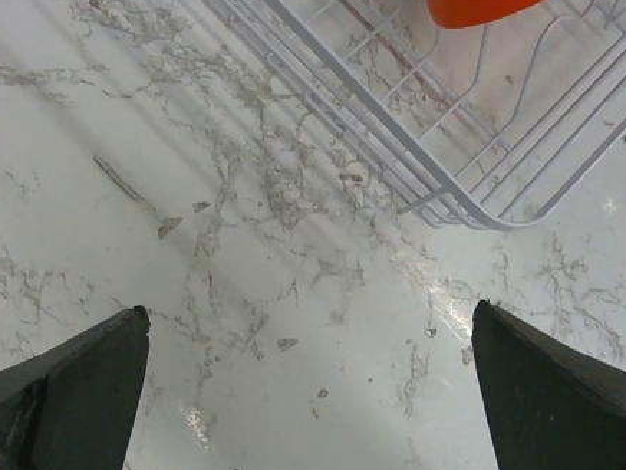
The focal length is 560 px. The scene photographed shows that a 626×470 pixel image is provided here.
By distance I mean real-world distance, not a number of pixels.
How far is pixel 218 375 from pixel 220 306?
37mm

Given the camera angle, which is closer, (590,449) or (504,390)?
(590,449)

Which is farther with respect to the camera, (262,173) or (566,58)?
(566,58)

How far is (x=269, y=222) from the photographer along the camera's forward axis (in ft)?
1.045

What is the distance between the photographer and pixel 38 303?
0.977 feet

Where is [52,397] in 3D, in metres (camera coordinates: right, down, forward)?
(-0.044, 0.027, 0.094)

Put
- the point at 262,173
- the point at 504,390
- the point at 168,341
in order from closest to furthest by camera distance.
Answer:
the point at 504,390 → the point at 168,341 → the point at 262,173

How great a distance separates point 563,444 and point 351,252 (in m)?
0.230

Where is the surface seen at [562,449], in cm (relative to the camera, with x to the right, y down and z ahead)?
(4.2, 3.7, 9.4)

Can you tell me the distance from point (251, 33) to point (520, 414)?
0.281 m

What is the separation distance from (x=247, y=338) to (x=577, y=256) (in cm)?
20.2

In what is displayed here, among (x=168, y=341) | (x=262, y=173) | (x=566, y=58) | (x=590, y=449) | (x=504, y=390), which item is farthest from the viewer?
(x=566, y=58)

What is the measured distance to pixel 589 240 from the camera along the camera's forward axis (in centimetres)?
33.8

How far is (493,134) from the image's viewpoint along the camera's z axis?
0.342 meters

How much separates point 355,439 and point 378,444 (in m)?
0.013

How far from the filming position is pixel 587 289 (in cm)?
33.4

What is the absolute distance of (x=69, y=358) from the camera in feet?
0.342

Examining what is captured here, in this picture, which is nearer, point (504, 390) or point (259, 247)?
point (504, 390)

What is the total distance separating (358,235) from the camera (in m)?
0.323

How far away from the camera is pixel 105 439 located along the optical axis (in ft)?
0.385

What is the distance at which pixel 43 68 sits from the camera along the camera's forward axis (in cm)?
31.8

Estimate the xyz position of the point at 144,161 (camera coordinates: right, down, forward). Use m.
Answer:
(-0.094, -0.041, 0.316)

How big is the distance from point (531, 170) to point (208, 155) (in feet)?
0.634
